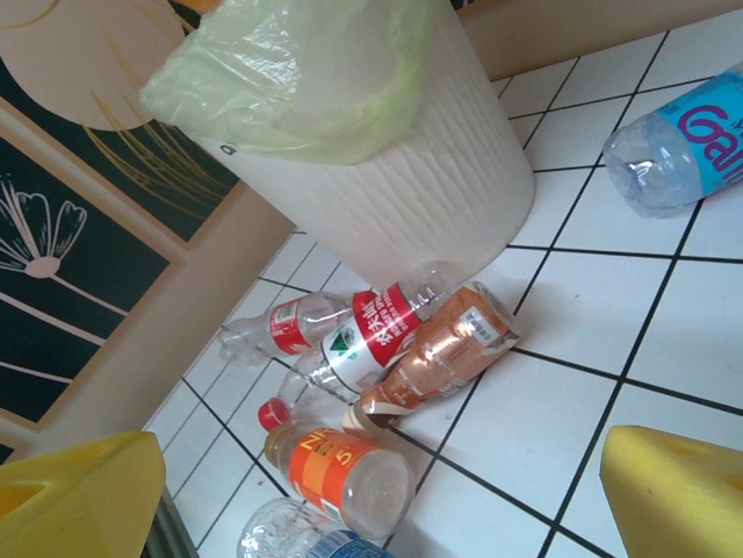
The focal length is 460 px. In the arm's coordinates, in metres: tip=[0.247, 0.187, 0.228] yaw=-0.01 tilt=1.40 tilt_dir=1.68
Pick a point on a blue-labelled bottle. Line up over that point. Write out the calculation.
Blue-labelled bottle: at (679, 154)
Spot straight below the gripper: below the picture
Offset right in the picture ≈ 0.141 m
Offset up in the picture ≈ 0.233 m
Picture right, in the arm's axes = (cos(yaw), sin(yaw)) = (cos(-0.01), sin(-0.01)) = (1.000, -0.010)
Picture up, in the arm's axes = (-sin(yaw), cos(yaw)) = (0.010, 1.000)
Move = offset right × picture right + offset up × picture up = 0.141 × (1.000, -0.010) + 0.233 × (0.010, 1.000) = (0.143, 0.232) m
New position = tip + move = (0.247, 0.187) + (0.143, 0.232) = (0.390, 0.419) m
Length of the move = √(0.143² + 0.232²) = 0.273 m
Already lined up (within 0.02 m)? 0.273 ≥ 0.02, so no
